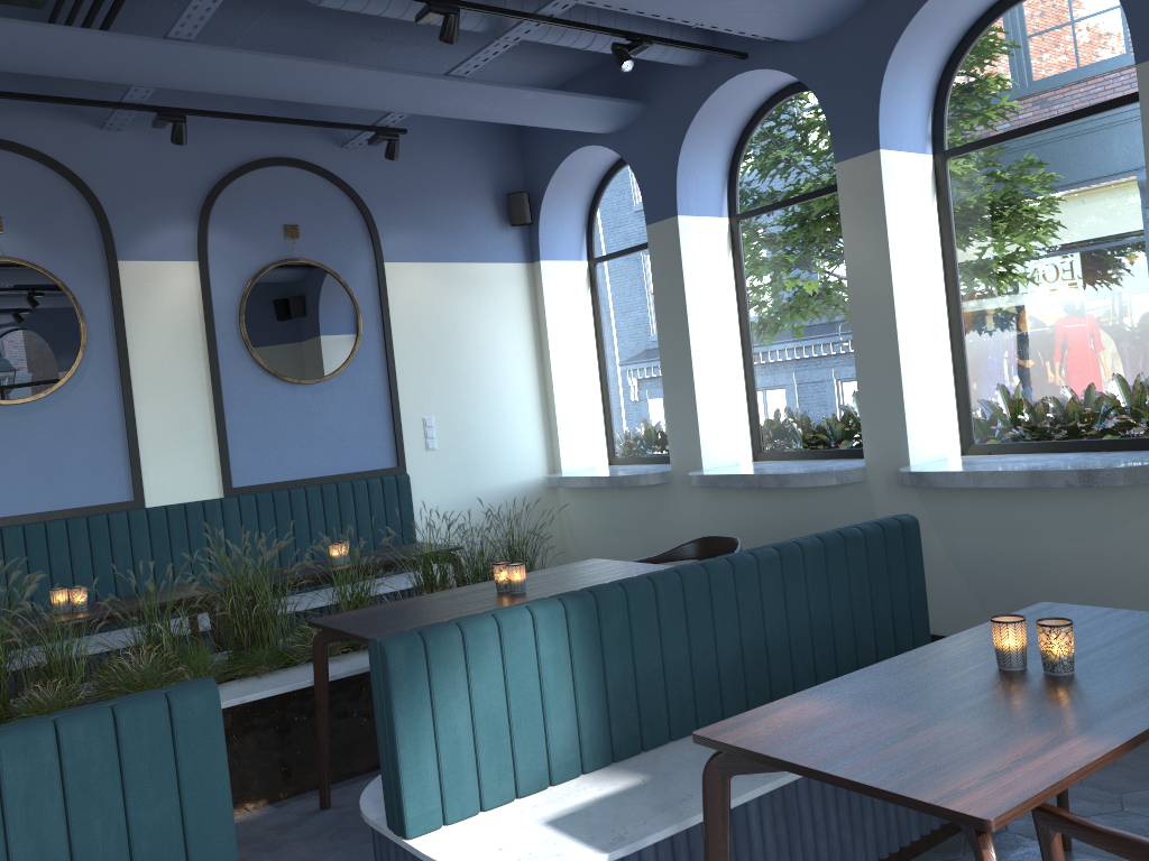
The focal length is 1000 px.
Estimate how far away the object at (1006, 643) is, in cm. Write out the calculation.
Opposite edges: (1008, 614), (1011, 671)
Actual size ≈ 13.6 cm
Size in pixels = √((1011 - 1008)² + (671 - 614)²) = 57 px
Depth = focal length × actual size / size in pixels = 1000 × 13.6 / 57 = 238.6 cm
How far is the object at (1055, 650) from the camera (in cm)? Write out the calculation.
Opposite edges: (1053, 617), (1059, 676)
Actual size ≈ 13.6 cm
Size in pixels = √((1059 - 1053)² + (676 - 617)²) = 59 px
Depth = focal length × actual size / size in pixels = 1000 × 13.6 / 59 = 230.5 cm
